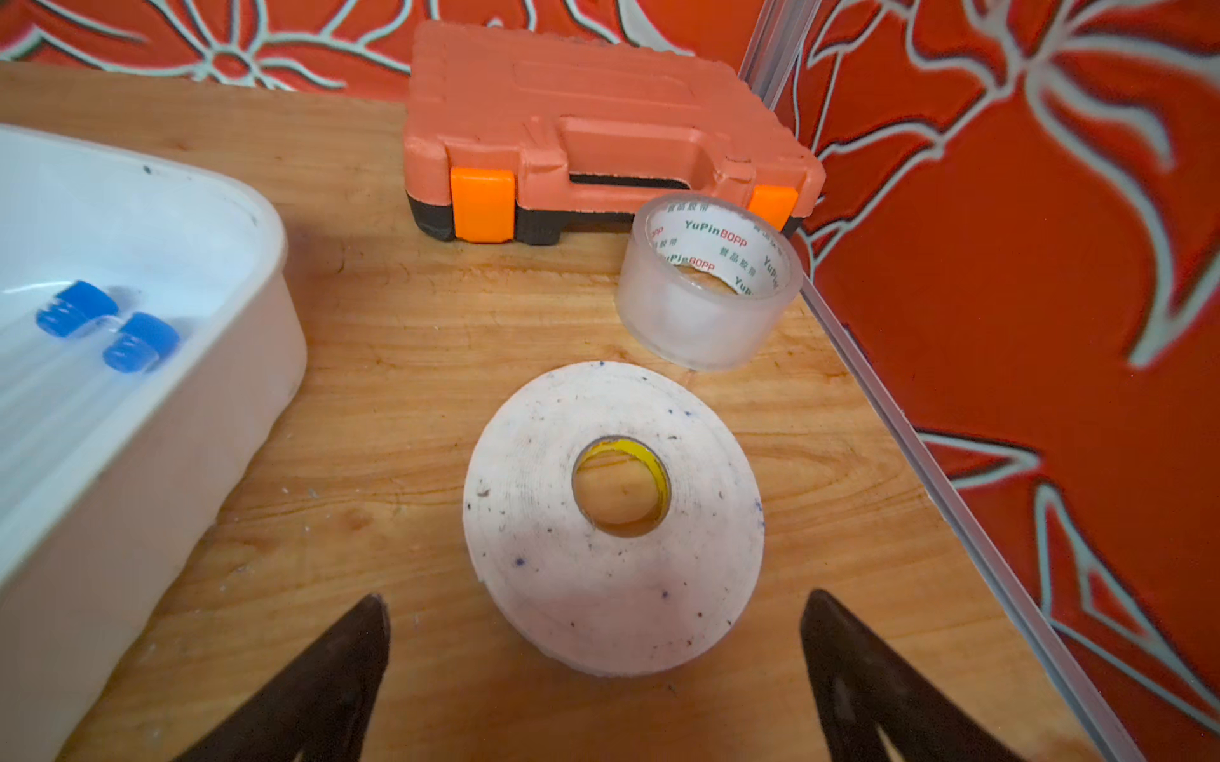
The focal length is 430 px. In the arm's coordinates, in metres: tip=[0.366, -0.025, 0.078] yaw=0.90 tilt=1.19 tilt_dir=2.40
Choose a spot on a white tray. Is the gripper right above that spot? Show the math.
White tray: pixel (154, 228)
Going straight down, the gripper lands at: (564, 668)
Gap right in the picture ≈ -0.185 m
Gap up in the picture ≈ 0.132 m
Picture right, in the arm's axes = (cos(yaw), sin(yaw)) = (cos(0.90), sin(0.90)) = (0.622, 0.783)
Picture up, in the arm's axes = (-sin(yaw), cos(yaw)) = (-0.783, 0.622)
Move = gap right × picture right + gap up × picture up = -0.185 × (0.622, 0.783) + 0.132 × (-0.783, 0.622) = (-0.218, -0.063) m
New position = tip + move = (0.366, -0.025) + (-0.218, -0.063) = (0.148, -0.088) m
Length of the move = √((-0.218)² + (-0.063)²) = 0.227 m
Lined up (within 0.02 m)? 0.227 ≥ 0.02, so no
